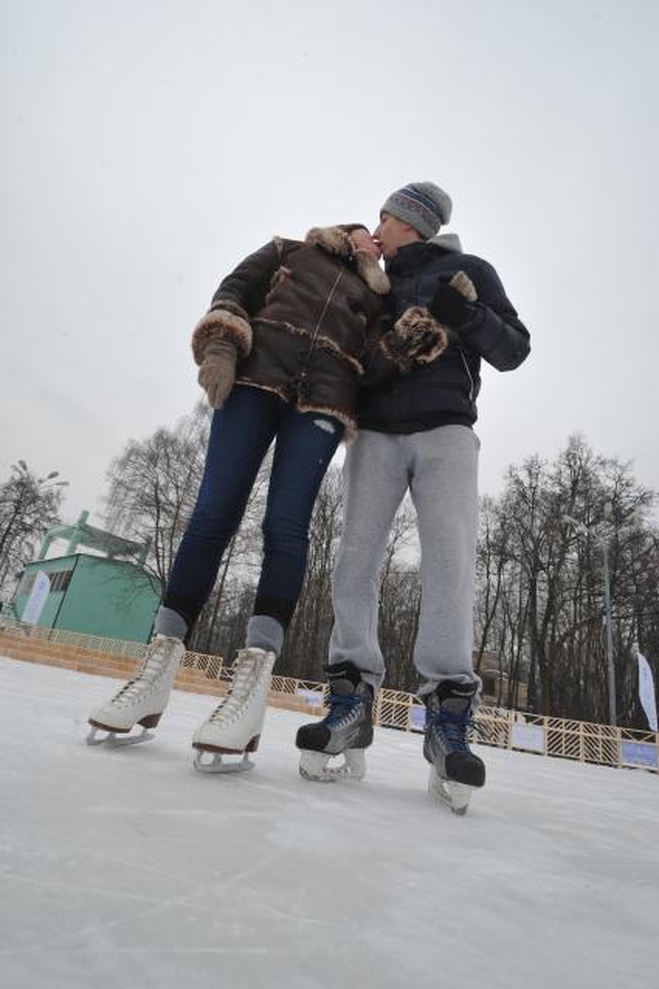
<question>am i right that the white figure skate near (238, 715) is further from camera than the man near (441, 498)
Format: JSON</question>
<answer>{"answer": false}</answer>
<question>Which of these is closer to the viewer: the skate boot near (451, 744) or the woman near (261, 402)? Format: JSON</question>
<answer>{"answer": "skate boot"}</answer>
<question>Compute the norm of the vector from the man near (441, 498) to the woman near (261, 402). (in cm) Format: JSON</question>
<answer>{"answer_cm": 58.4}</answer>
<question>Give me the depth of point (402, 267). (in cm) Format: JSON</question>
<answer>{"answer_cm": 227.4}</answer>
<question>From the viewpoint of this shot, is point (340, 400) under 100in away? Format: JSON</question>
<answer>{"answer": true}</answer>
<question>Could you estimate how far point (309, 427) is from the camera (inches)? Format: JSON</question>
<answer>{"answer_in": 71.6}</answer>
